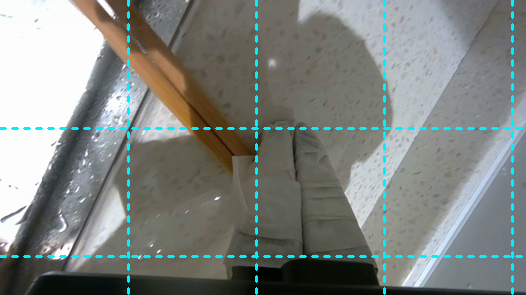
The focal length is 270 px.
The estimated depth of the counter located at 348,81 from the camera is 141 millimeters.
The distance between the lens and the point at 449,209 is 161 millimeters.
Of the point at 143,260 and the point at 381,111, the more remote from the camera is the point at 381,111.
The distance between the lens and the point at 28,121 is 87 millimeters.
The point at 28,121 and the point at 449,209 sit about 211 millimeters from each other.
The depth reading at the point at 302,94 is 130 millimeters.
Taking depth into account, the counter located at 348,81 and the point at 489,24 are 114 millimeters apart.
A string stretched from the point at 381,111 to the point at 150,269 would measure 150 millimeters.
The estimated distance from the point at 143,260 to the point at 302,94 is 107 millimeters.
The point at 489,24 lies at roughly 170 millimeters from the camera.
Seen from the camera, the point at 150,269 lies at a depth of 123 millimeters.
